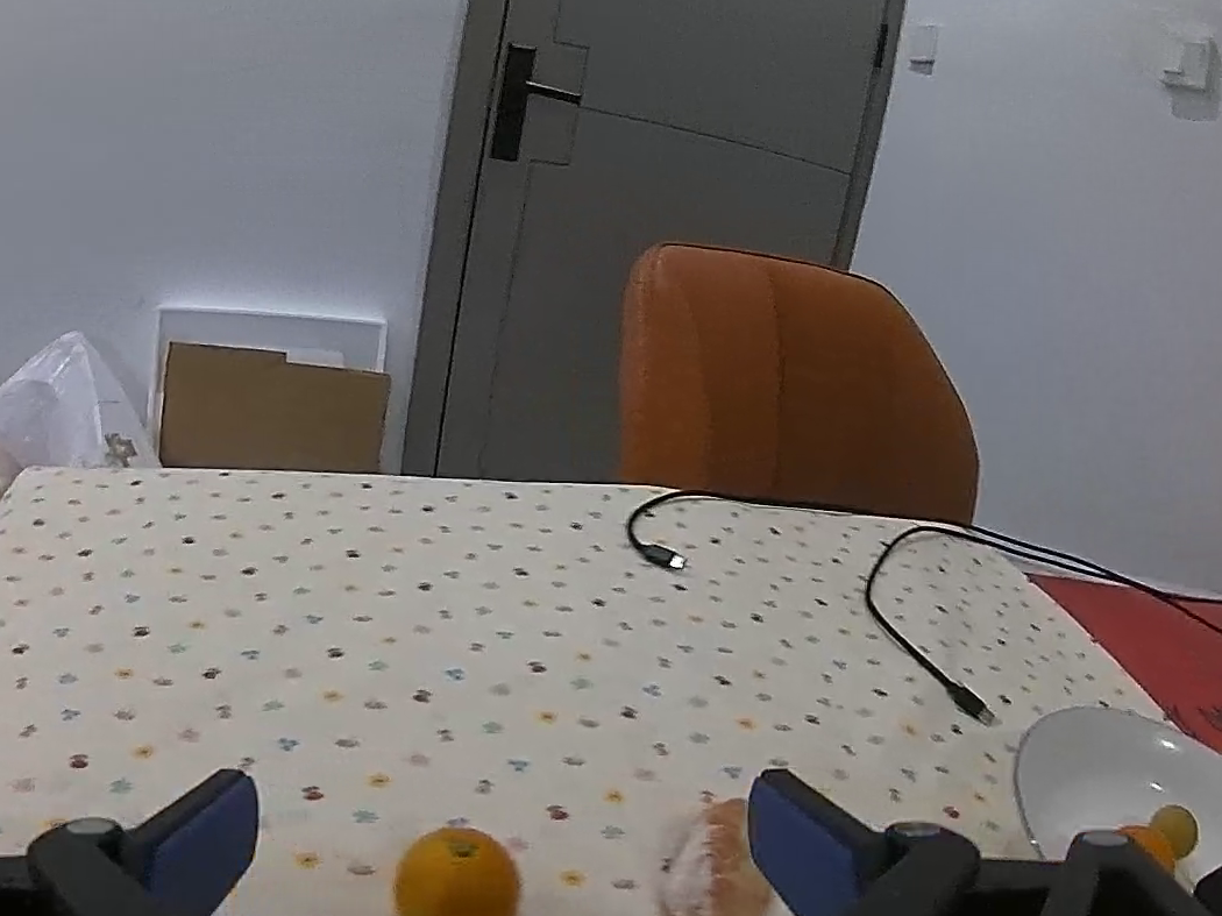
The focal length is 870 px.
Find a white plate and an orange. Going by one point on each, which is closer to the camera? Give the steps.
White plate: pixel (1088, 767), depth ≈ 34.0 cm
Orange: pixel (455, 883), depth ≈ 23.9 cm
Comparison: 23.9 < 34.0
Closer: orange
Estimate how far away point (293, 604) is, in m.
0.405
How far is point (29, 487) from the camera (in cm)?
46.4
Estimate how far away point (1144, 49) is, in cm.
82.8
